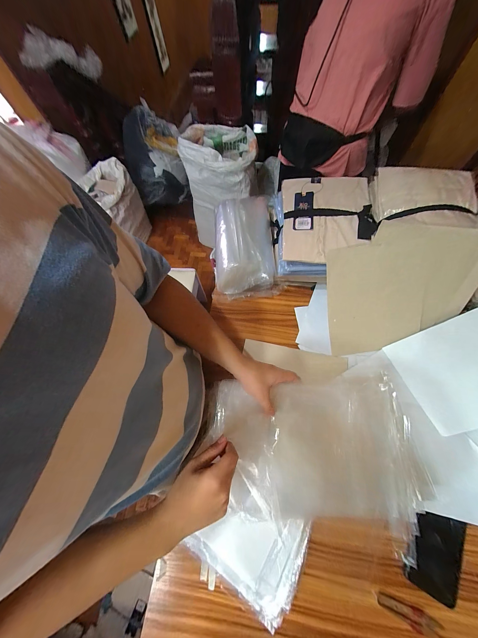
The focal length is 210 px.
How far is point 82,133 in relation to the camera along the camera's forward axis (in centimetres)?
131.2

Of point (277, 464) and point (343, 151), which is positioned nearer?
point (277, 464)

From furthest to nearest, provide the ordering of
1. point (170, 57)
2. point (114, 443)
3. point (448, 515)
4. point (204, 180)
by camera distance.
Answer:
point (170, 57) > point (204, 180) > point (448, 515) > point (114, 443)

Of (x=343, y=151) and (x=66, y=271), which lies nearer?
(x=66, y=271)

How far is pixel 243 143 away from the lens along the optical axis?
1.181 metres

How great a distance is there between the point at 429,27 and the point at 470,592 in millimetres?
1328

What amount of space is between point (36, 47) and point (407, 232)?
188.1 cm

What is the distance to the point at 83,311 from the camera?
0.185 metres

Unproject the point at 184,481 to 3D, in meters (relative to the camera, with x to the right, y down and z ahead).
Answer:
(-0.082, 0.244, 0.316)

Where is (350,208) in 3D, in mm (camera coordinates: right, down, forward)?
(260, -258, 493)

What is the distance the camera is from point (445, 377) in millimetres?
451

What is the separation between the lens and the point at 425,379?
1.526ft

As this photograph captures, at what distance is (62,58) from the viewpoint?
112.0 centimetres

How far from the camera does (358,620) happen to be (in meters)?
0.349

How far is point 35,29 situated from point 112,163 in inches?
21.65

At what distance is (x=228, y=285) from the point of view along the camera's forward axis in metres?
0.591

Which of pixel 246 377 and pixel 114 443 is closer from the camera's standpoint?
pixel 114 443

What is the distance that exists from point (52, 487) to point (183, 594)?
0.411 m

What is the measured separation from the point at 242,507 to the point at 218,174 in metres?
1.308

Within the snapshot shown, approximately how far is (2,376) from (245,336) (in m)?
0.455

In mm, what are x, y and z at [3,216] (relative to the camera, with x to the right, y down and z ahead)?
(-170, -74, 152)

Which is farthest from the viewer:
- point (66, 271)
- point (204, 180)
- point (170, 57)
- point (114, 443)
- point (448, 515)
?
point (170, 57)

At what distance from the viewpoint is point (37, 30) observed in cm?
102.5
